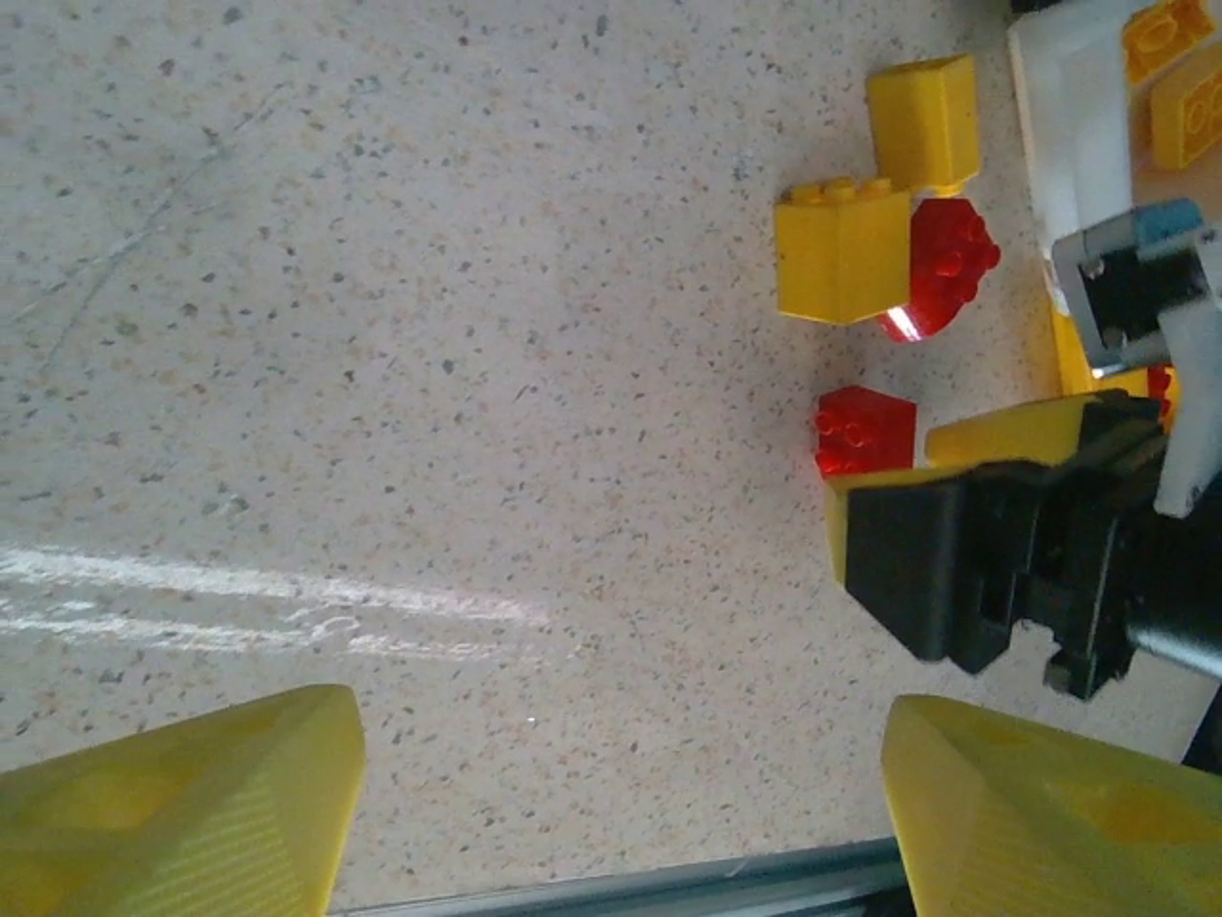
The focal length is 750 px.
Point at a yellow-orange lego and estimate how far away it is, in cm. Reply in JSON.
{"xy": [1186, 100], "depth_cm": 31.4}
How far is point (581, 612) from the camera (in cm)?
26.7
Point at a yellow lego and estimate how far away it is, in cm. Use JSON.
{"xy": [842, 234], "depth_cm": 23.4}
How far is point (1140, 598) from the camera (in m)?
0.193
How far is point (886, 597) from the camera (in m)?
0.228
